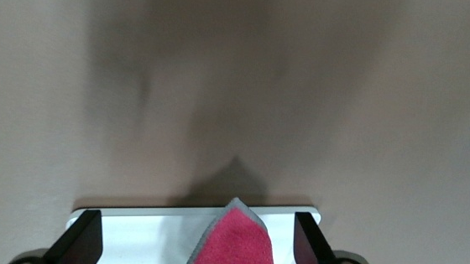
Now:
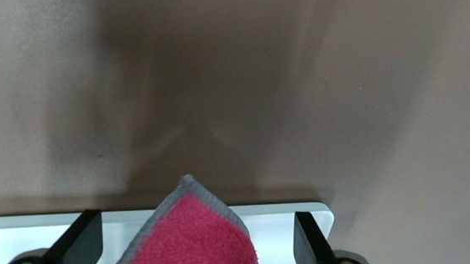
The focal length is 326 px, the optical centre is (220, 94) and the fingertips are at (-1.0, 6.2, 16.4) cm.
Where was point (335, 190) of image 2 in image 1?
[322, 197]
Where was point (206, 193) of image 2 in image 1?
[246, 210]
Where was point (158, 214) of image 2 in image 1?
[212, 226]
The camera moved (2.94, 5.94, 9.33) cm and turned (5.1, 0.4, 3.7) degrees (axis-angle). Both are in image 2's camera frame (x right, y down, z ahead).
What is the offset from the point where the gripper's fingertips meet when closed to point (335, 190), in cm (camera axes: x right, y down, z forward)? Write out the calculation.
In image 1: (322, 197)
Lens distortion: small
Without the rotation = (322, 197) rotated by (-5.1, -0.4, -3.7) degrees = (330, 223)
Parallax in y = 223 − 190 = 33 px
Pixels from centre = 223 − 94 = 129 px
Depth = (focal length × move down − pixels from centre × move ahead) ÷ parallax = (326 × 5.94 − 129 × 9.33) ÷ 33 = (1936.44 − 1203.57) ÷ 33 = 732.87 ÷ 33 = 22.2 cm
Right of the camera = (x − centre x) × depth ÷ focal length = (335 − 220) × 22.2 ÷ 326 = 7.8 cm
Down from the camera = (y − centre y) × depth ÷ focal length = (190 − 94) × 22.2 ÷ 326 = 6.5 cm
Offset = (right, down, depth) − fingertips = (7.8, 6.5, 22.2) − (-1.0, 6.2, 16.4) = (8.8, 0.3, 5.8) cm
Is that point where the fingertips would close? no
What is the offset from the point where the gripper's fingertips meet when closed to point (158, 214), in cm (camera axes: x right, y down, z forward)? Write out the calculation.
In image 1: (212, 226)
Lens distortion: small
Without the rotation = (212, 226) rotated by (-5.1, -0.4, -3.7) degrees = (219, 261)
Parallax in x = 219 − 158 = 61 px
Pixels from centre = 219 − 220 = -1 px
Depth = (focal length × move right − pixels from centre × move ahead) ÷ parallax = (326 × 2.94 − (-1) × 9.33) ÷ 61 = (958.44 − (-9.33)) ÷ 61 = 967.77 ÷ 61 = 15.9 cm
Right of the camera = (x − centre x) × depth ÷ focal length = (158 − 220) × 15.9 ÷ 326 = -3.0 cm
Down from the camera = (y − centre y) × depth ÷ focal length = (214 − 94) × 15.9 ÷ 326 = 5.9 cm
Offset = (right, down, depth) − fingertips = (-3.0, 5.9, 15.9) − (-1.0, 6.2, 16.4) = (-2.0, -0.3, -0.5) cm
Is that point where the fingertips would close? yes
